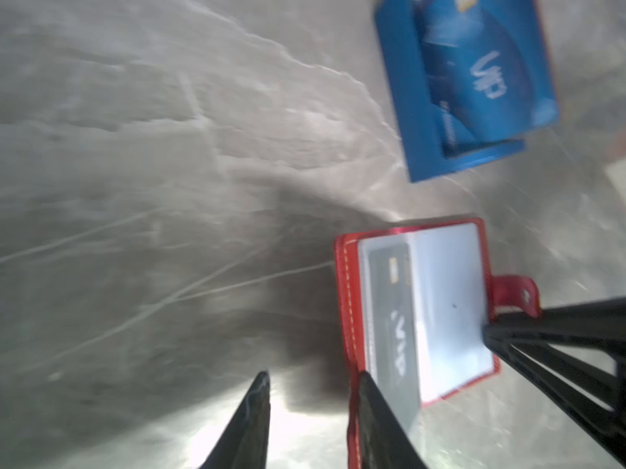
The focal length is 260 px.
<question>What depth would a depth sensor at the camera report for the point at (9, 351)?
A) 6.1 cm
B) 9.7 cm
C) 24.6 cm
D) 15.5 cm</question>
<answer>B</answer>
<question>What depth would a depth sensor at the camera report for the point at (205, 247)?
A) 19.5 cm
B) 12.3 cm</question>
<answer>B</answer>
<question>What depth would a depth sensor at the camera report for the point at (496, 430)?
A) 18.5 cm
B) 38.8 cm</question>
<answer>A</answer>
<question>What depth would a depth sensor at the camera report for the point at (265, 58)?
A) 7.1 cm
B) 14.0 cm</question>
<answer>B</answer>
